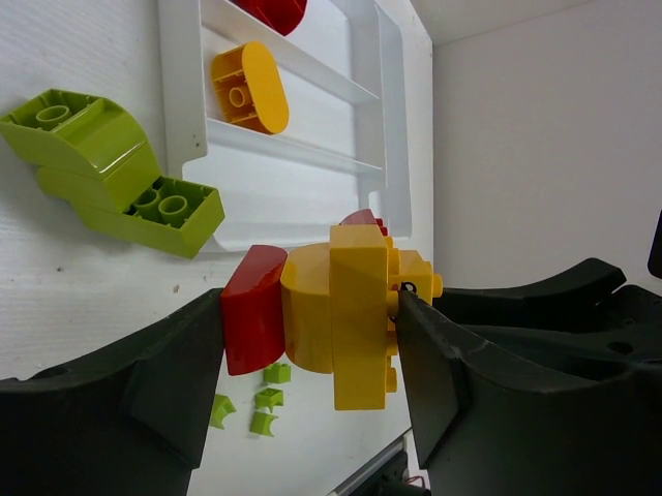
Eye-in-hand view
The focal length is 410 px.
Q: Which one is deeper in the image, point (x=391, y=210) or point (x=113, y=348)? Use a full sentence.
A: Out of point (x=113, y=348) and point (x=391, y=210), the one further from the camera is point (x=391, y=210).
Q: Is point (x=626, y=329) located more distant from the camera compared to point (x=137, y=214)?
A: No
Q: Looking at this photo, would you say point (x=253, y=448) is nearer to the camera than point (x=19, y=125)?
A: No
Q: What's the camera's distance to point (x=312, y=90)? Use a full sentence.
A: From where the picture was taken, point (x=312, y=90) is about 39.5 cm away.
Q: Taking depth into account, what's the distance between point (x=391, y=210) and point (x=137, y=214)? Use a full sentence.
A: Going straight from point (x=391, y=210) to point (x=137, y=214) covers 37.7 cm.
